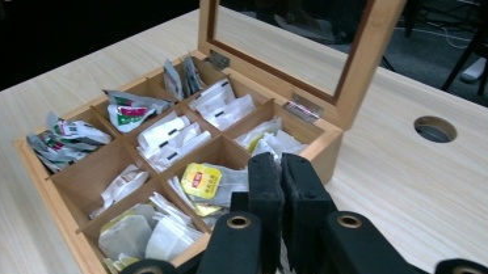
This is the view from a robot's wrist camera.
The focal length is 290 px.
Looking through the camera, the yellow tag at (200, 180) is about 9.7 inches away.
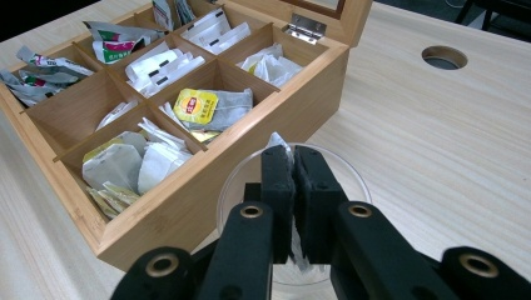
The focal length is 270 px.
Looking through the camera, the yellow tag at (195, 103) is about 8.4 inches away.
